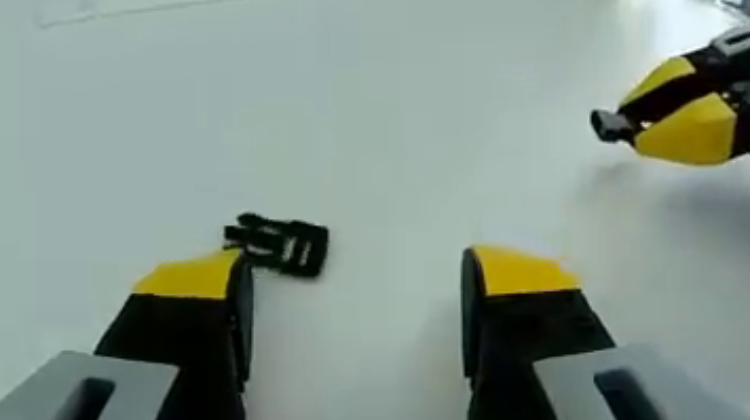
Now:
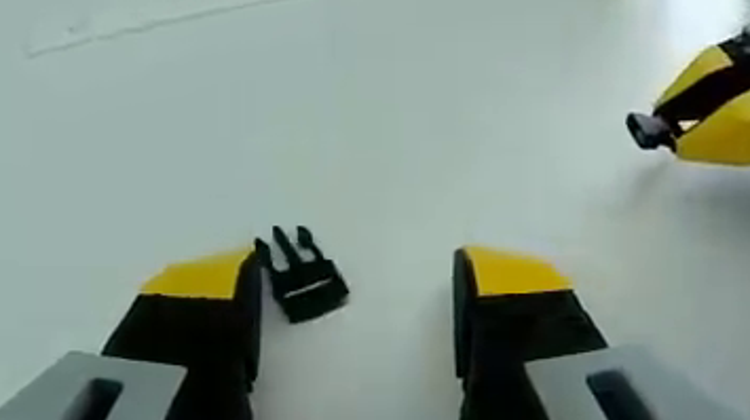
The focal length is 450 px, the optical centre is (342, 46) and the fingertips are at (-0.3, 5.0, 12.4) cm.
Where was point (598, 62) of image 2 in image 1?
[586, 75]
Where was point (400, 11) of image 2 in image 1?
[394, 11]
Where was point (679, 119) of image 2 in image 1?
[641, 119]
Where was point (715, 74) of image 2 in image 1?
[677, 80]
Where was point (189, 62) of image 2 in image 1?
[191, 42]
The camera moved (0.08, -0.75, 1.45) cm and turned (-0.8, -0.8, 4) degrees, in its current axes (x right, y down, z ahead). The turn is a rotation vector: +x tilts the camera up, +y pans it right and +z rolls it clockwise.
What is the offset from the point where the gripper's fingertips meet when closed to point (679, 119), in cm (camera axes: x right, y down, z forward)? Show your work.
Match in image 1: (641, 119)
Lens distortion: too large to triangulate
Estimated depth ≈ 15.4 cm
Right of the camera ≈ 14.7 cm
Down from the camera ≈ 3.2 cm
Offset = (right, down, depth) − fingertips = (14.7, 3.2, 15.4) − (-0.3, 5.0, 12.4) = (15.0, -1.8, 3.0) cm
Would closing now pinch that exact spot? no
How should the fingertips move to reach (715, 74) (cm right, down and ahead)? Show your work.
Match in image 1: (677, 80)
Lens distortion: too large to triangulate
Estimated depth ≈ 14.3 cm
Right of the camera ≈ 16.0 cm
Down from the camera ≈ 1.2 cm
Offset = (right, down, depth) − fingertips = (16.0, 1.2, 14.3) − (-0.3, 5.0, 12.4) = (16.3, -3.8, 1.9) cm
Would closing now pinch that exact spot? no
